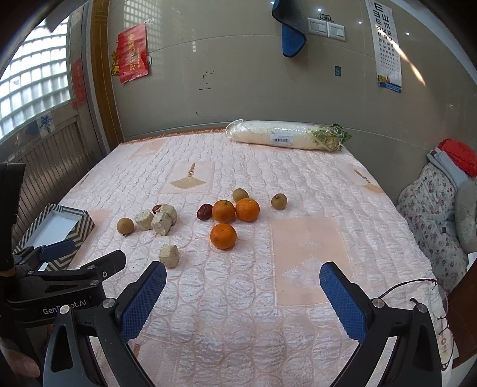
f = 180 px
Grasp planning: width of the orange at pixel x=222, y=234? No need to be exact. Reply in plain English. The orange at pixel x=222, y=234 has a width of 3 cm.
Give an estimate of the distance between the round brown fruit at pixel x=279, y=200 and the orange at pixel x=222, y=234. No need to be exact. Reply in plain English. Going straight from the round brown fruit at pixel x=279, y=200 to the orange at pixel x=222, y=234 covers 10 cm.
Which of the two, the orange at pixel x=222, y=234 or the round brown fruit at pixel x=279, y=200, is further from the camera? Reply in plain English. Out of the orange at pixel x=222, y=234 and the round brown fruit at pixel x=279, y=200, the one further from the camera is the round brown fruit.
